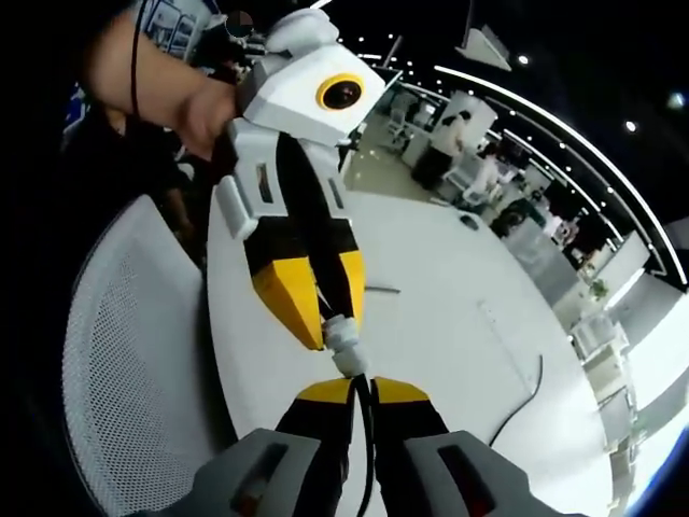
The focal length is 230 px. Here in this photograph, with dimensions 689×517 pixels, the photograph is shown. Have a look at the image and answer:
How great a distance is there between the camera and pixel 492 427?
0.961ft

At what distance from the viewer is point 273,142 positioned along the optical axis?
11.0 cm

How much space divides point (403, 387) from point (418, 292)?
1.295 feet

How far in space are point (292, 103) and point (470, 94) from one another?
6.040m

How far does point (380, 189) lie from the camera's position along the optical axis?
273.0cm

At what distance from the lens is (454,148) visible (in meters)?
2.842

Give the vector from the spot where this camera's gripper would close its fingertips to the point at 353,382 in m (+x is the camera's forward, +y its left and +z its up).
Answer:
(-0.022, 0.005, 0.005)

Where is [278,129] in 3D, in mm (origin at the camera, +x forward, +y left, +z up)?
(111, 45, 81)

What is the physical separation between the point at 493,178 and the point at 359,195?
2.827m

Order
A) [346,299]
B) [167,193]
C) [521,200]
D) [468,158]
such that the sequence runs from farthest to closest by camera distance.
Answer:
[468,158] → [521,200] → [167,193] → [346,299]

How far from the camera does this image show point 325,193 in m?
0.135

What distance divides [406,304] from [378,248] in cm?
15.2

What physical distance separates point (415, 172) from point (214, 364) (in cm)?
385.4

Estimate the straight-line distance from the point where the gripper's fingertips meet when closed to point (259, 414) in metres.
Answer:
0.182

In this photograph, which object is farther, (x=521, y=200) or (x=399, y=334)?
(x=521, y=200)

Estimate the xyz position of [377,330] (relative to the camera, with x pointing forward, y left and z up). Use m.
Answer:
(0.364, -0.037, -0.102)

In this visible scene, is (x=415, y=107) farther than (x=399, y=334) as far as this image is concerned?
Yes

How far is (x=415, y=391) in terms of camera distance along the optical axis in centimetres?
8.4

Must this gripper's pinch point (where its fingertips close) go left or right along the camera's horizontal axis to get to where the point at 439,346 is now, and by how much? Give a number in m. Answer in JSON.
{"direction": "right", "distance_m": 0.154}

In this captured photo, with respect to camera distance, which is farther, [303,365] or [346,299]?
[303,365]

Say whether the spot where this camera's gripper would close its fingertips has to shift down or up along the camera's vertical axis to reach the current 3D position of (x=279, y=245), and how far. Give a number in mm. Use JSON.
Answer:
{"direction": "up", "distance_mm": 72}

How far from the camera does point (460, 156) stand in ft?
8.540

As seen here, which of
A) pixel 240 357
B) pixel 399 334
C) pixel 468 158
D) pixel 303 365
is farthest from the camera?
pixel 468 158

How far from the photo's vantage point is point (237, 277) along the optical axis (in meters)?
0.327

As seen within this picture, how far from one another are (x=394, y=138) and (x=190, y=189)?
15.001 ft

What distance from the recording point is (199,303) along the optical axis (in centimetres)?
27.8

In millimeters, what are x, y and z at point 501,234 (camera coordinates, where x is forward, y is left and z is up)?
(2218, -1679, 386)
